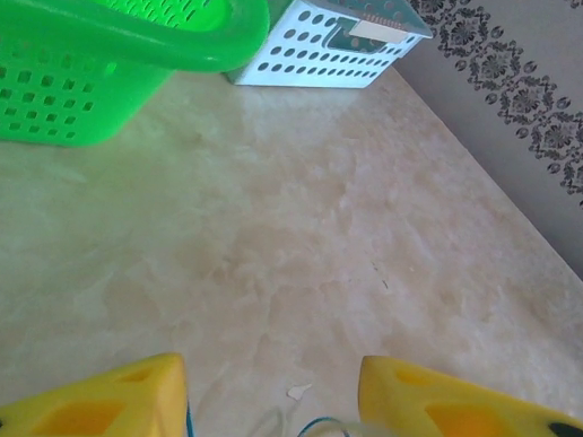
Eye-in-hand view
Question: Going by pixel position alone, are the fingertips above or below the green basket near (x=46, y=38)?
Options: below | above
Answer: below

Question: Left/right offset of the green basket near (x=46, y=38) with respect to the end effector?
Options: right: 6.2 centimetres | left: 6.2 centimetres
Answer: left: 6.2 centimetres

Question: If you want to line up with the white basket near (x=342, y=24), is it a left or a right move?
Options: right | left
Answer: right

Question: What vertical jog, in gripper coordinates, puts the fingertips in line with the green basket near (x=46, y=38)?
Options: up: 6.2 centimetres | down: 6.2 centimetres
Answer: up: 6.2 centimetres

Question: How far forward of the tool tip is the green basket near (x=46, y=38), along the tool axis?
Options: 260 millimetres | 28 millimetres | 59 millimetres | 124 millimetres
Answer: 59 millimetres

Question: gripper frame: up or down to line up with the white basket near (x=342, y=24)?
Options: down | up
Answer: up

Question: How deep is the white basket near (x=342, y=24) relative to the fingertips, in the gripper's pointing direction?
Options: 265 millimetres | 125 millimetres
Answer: 265 millimetres

